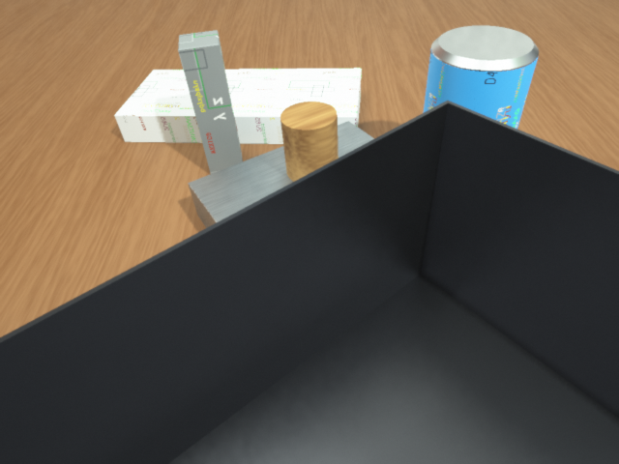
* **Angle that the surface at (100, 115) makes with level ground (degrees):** 0
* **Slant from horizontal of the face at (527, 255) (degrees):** 90
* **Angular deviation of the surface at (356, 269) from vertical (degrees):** 0
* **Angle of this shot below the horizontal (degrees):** 43
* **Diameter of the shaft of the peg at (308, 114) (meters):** 0.040
